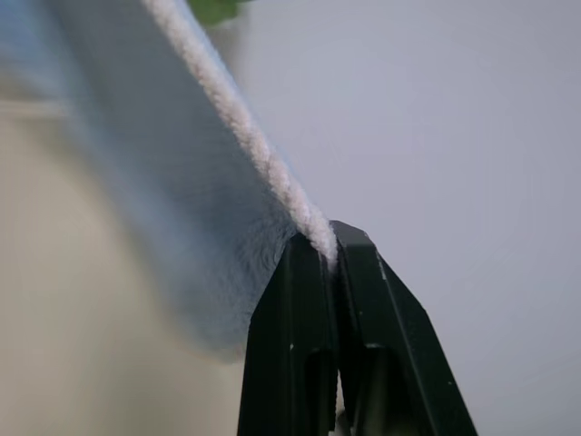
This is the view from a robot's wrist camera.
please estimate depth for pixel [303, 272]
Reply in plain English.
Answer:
Roughly 6.9 cm.
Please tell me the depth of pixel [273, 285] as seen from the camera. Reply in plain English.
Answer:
6.9 cm from the camera.
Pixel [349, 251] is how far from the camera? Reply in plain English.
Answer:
Its depth is about 7.4 cm.
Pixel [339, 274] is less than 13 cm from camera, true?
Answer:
yep
